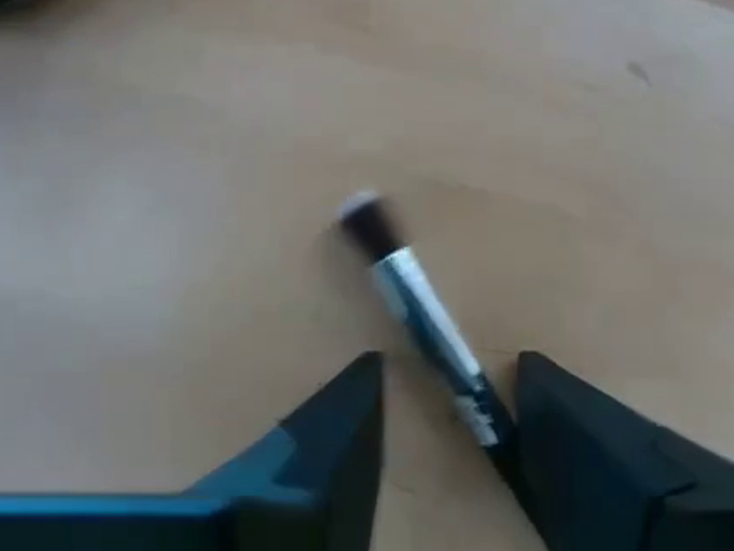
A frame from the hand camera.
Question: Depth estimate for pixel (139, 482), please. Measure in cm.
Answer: Estimated at 11.2 centimeters.

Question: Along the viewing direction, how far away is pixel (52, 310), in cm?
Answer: Around 10.8 centimeters.

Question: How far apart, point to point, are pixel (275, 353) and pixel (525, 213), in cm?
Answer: Roughly 5.2 centimeters in a straight line.

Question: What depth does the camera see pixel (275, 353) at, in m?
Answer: 0.105 meters or so.

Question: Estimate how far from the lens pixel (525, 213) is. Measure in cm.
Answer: Somewhere near 9.6 centimeters.

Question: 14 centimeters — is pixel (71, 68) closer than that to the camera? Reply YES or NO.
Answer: YES.

